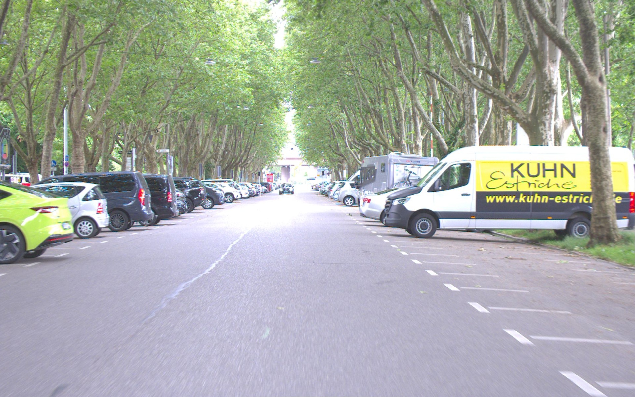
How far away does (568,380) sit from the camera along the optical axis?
8780mm

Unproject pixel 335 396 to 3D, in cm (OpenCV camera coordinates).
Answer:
(14, 143, 806)

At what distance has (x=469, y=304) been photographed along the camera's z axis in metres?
13.9

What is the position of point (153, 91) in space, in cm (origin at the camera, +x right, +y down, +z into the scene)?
(-991, -626, 6933)

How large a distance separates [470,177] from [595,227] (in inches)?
153

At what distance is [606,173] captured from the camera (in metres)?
27.2

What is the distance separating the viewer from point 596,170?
31.1m

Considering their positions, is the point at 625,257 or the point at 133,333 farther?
the point at 625,257

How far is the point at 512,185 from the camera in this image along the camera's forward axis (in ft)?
102

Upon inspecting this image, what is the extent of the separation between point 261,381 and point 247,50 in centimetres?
6689

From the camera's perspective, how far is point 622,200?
27.1m

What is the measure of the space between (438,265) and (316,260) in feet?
7.16

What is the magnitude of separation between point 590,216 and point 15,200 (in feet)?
54.4

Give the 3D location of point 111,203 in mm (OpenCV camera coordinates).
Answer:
(-5646, 255, 31416)

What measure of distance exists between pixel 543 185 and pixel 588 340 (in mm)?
20356

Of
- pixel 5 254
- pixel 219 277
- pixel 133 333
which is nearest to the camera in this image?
pixel 133 333

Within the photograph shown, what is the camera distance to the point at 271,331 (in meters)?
11.2

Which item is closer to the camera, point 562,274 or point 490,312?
point 490,312

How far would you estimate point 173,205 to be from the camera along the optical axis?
41241mm

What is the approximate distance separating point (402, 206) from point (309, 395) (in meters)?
23.5

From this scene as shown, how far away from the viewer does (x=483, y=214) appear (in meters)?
30.9

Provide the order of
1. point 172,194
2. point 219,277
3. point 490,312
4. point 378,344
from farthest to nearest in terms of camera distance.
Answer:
point 172,194, point 219,277, point 490,312, point 378,344
